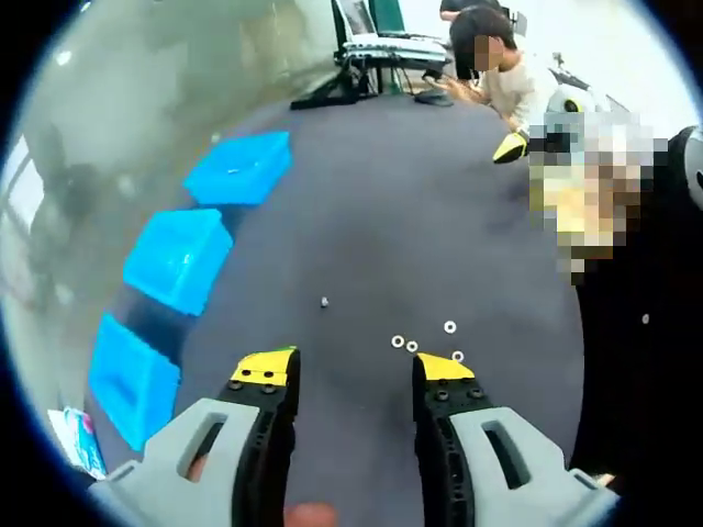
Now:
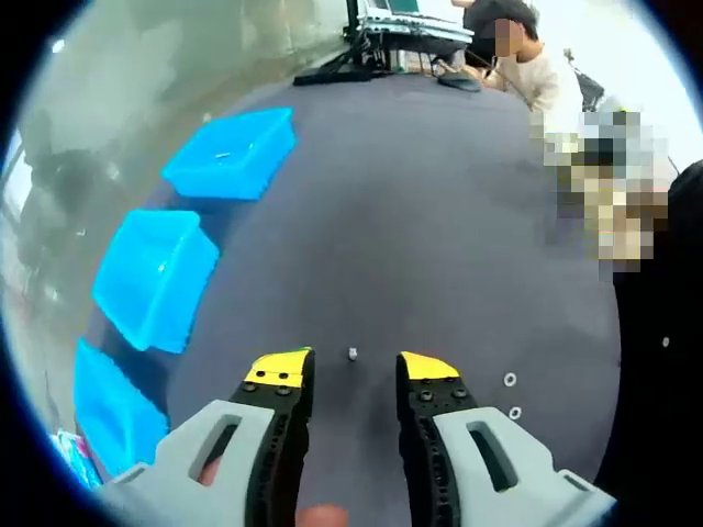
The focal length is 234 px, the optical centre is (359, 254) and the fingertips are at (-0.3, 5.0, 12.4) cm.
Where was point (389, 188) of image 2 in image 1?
[374, 197]
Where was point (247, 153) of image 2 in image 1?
[253, 169]
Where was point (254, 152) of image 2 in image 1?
[259, 167]
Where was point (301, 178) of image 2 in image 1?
[296, 188]
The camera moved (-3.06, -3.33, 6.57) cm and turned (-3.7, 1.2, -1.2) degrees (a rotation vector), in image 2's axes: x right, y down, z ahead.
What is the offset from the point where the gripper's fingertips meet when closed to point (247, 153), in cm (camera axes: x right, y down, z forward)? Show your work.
Match in image 1: (253, 169)
Lens distortion: too large to triangulate
Depth by eye ≈ 19.5 cm
Right of the camera ≈ -10.9 cm
Down from the camera ≈ -9.9 cm
From the fingertips = (right, down, depth) - fingertips = (-10.9, -9.9, 19.5) - (-0.3, 5.0, 12.4) = (-10.6, -14.9, 7.1) cm
If I closed now, would that point be between the fingertips? no
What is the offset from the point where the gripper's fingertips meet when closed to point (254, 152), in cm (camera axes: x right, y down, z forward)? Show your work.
Match in image 1: (259, 167)
Lens distortion: too large to triangulate
Depth by eye ≈ 19.8 cm
Right of the camera ≈ -10.3 cm
Down from the camera ≈ -10.1 cm
From the fingertips = (right, down, depth) - fingertips = (-10.3, -10.1, 19.8) - (-0.3, 5.0, 12.4) = (-10.0, -15.1, 7.4) cm
If I closed now, would that point be between the fingertips? no
